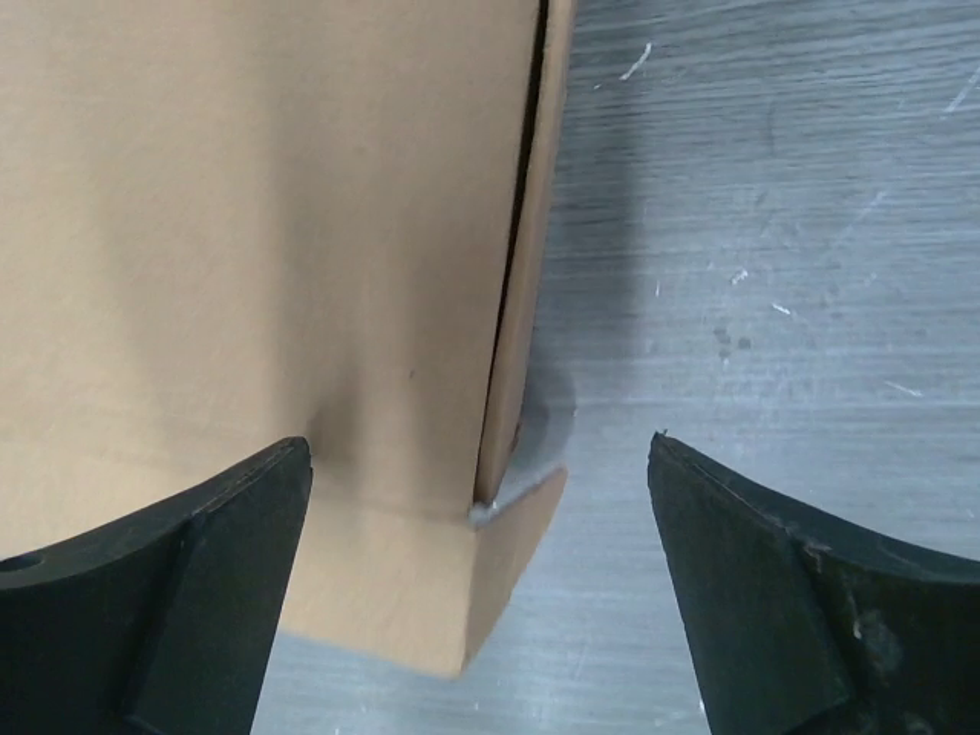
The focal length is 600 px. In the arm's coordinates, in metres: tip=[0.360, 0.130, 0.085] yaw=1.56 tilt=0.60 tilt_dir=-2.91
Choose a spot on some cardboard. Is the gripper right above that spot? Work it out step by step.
Cardboard: pixel (267, 244)
Going straight down, the gripper lands at: (473, 446)
Error right in the image ≈ -0.047 m
Error up in the image ≈ 0.050 m
Image right, in the arm's axes = (cos(yaw), sin(yaw)) = (cos(1.56), sin(1.56)) = (0.011, 1.000)
Image up, in the arm's axes = (-sin(yaw), cos(yaw)) = (-1.000, 0.011)
Move = error right × image right + error up × image up = -0.047 × (0.011, 1.000) + 0.050 × (-1.000, 0.011) = (-0.051, -0.046) m
Goal = tip + move = (0.360, 0.130) + (-0.051, -0.046) = (0.309, 0.084) m
Length of the move = √((-0.051)² + (-0.046)²) = 0.069 m
Lined up (within 0.02 m)? 0.069 ≥ 0.02, so no
